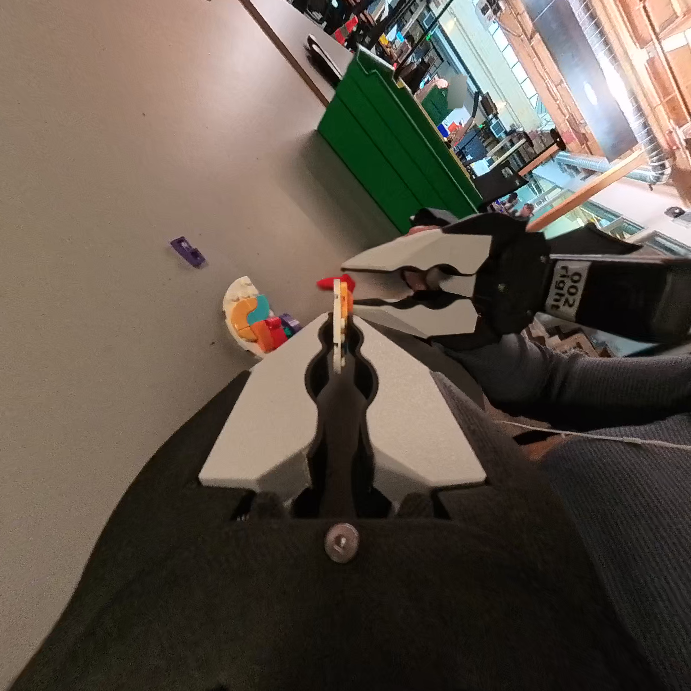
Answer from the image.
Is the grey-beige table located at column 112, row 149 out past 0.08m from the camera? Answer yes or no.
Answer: yes
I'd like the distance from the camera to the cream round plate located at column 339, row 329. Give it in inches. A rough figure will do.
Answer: The cream round plate located at column 339, row 329 sits about 5in away.
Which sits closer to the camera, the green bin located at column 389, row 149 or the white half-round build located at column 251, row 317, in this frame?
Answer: The white half-round build is the nearer one.
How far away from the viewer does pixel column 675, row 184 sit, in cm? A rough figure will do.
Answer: 444cm from the camera.
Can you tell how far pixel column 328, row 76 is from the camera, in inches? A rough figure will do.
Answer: 24in or so.
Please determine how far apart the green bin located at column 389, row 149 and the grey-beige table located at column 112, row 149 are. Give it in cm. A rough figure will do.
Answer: roughly 34cm
